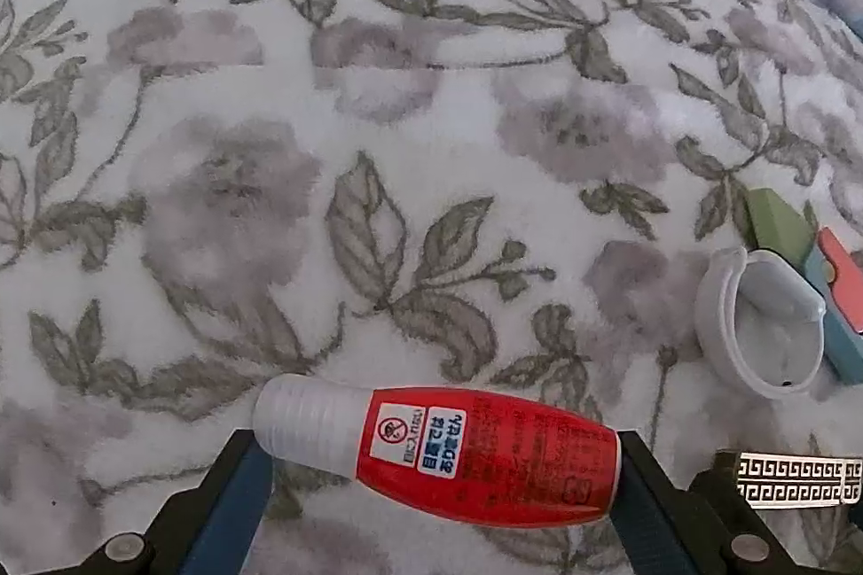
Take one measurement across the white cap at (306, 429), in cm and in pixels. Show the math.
Actual size: about 1.8 cm
Edge pixels: (299, 464), (318, 378)
Size in pixels = sqrt((318 - 299)^2 + (464 - 378)^2) = 88 px
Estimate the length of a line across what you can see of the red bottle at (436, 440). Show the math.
Actual size: about 2.4 cm
Edge pixels: (425, 511), (445, 387)
Size in pixels = sqrt((445 - 425)^2 + (511 - 387)^2) = 126 px
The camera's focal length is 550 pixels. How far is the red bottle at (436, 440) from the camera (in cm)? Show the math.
Depth = focal length * actual size / size in pixels = 550 * 2.4 / 126 = 10.5 cm
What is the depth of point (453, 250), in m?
0.18
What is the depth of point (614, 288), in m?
0.18
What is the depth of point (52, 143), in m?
0.16
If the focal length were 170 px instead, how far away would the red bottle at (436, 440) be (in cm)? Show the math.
Depth = focal length * actual size / size in pixels = 170 * 2.4 / 126 = 3.2 cm
